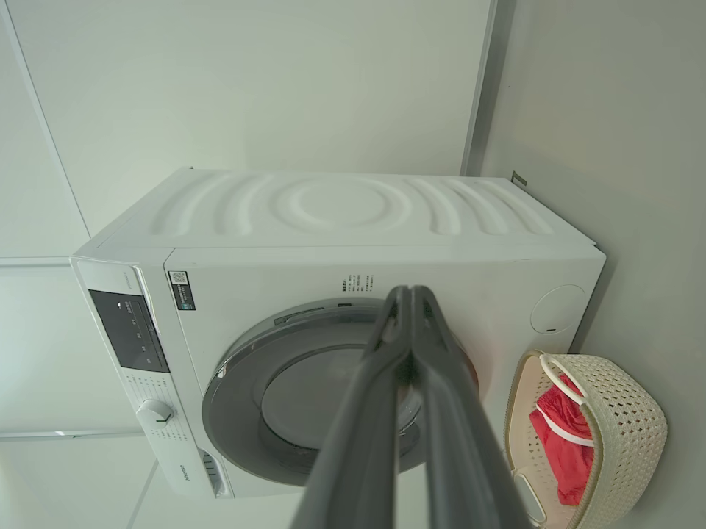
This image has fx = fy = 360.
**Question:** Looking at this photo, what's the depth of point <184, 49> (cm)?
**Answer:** around 87.3 cm

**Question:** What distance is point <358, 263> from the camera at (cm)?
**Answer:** around 49.1 cm

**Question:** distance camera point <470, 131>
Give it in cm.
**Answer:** around 95.1 cm

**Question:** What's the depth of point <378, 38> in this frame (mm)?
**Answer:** around 858 mm

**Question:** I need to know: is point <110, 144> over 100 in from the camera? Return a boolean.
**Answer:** false

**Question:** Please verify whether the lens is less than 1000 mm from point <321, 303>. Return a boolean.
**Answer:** true

